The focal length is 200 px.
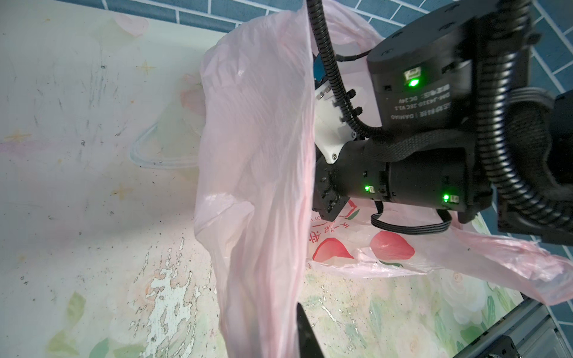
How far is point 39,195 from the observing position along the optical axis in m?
0.241

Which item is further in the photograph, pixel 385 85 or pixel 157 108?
pixel 157 108

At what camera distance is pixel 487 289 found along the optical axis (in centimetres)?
48.4

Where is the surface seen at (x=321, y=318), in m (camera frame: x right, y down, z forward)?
(0.055, 0.208, 0.309)

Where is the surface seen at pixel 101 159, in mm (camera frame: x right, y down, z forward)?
(-267, -27, 283)

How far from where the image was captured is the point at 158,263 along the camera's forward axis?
0.847 ft

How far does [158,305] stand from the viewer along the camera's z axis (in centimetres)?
24.0

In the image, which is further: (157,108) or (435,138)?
(157,108)

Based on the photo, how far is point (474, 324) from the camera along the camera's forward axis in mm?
425

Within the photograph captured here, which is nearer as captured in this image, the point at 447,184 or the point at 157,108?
the point at 447,184

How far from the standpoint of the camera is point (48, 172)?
0.832 ft

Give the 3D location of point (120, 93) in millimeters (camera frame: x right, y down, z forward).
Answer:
(-273, -131, 332)

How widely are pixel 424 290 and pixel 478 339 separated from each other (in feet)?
0.513

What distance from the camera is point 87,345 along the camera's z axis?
0.665 ft

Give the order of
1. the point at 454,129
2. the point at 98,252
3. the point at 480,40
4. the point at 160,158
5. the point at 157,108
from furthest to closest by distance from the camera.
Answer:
the point at 157,108
the point at 160,158
the point at 98,252
the point at 454,129
the point at 480,40

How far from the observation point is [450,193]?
0.438 feet

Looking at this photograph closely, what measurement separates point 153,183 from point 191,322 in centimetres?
19.0

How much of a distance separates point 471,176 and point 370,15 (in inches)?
23.96

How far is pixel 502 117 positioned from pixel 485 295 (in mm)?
592

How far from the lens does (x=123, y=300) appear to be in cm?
23.0

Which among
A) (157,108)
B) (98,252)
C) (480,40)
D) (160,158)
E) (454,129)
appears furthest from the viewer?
(157,108)

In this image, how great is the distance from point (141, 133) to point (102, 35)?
0.646 ft

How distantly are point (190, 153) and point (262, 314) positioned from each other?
309 mm
